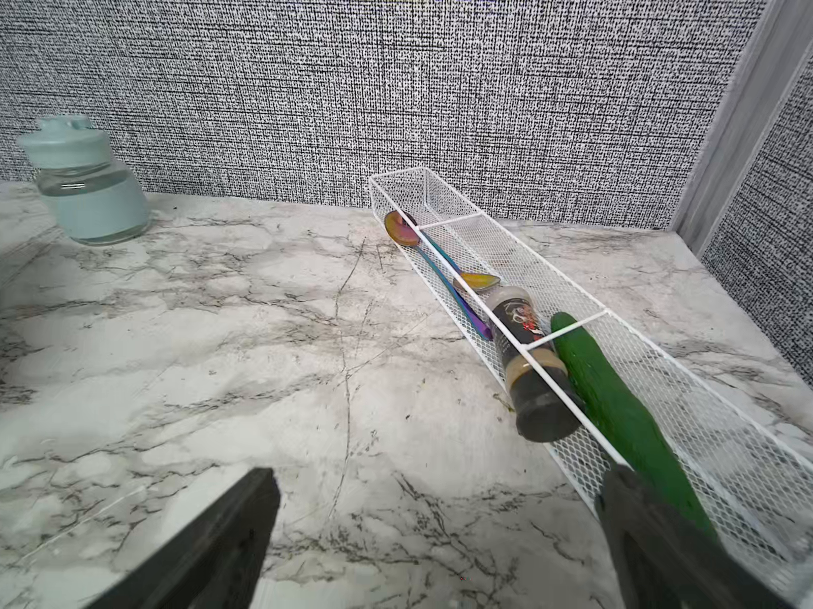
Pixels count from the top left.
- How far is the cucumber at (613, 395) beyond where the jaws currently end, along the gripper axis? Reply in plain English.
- The forward distance from the fingertips along the tool axis to the cucumber at (613, 395) is 9.8 centimeters.
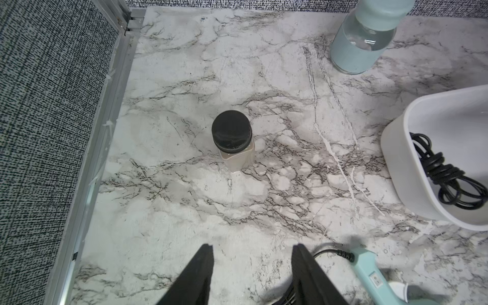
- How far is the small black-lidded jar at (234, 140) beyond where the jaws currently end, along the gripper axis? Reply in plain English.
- The forward distance from the fingertips along the tool axis to the small black-lidded jar at (234, 140) is 10.1 centimeters.
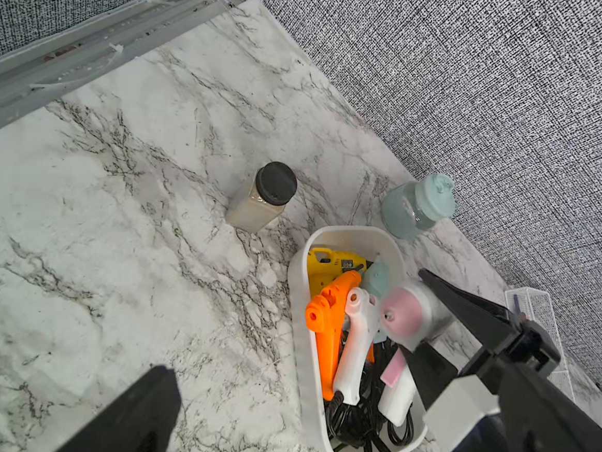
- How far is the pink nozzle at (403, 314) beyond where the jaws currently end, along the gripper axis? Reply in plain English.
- The forward distance from the fingertips along the tool axis to the pink nozzle at (403, 314) is 12.5 centimeters.
